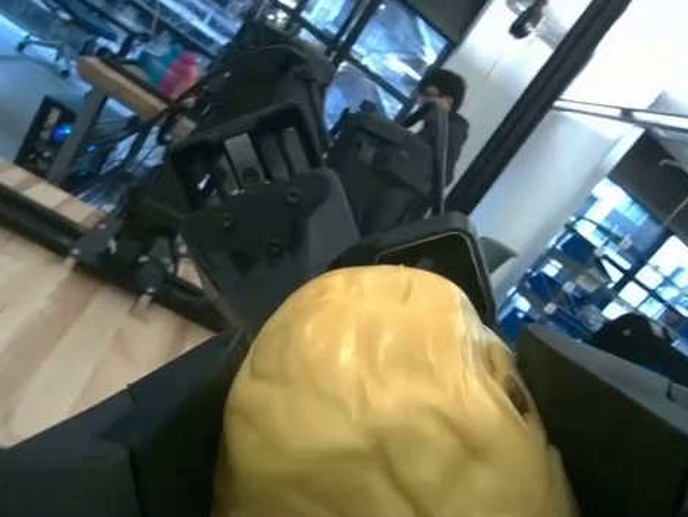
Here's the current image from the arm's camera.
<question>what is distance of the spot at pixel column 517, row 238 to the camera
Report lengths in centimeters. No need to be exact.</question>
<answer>392</answer>
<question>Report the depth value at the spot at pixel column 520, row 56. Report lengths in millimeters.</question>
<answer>3887</answer>
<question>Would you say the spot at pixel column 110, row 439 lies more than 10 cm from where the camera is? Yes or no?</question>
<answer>no</answer>
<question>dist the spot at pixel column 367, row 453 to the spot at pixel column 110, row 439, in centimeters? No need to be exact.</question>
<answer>4</answer>
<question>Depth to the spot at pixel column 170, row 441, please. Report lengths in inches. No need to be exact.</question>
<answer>3</answer>
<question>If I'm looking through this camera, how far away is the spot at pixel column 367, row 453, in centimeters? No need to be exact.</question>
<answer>7</answer>
